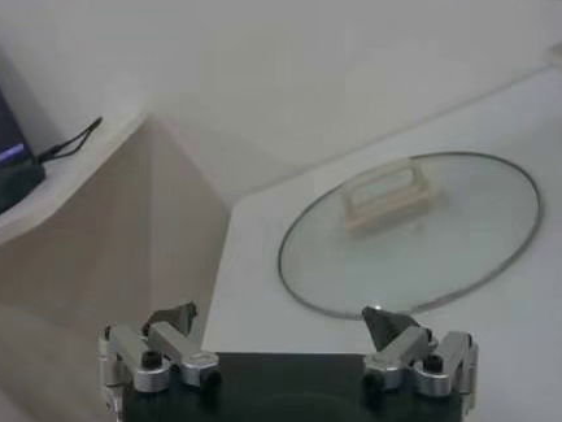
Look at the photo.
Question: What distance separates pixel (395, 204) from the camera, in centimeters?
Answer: 44.9 cm

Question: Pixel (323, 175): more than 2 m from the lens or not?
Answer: no

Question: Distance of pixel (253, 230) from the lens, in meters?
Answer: 0.606 m

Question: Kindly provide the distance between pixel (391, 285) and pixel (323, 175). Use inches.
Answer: 11.6 in

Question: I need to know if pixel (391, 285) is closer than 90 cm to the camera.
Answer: yes

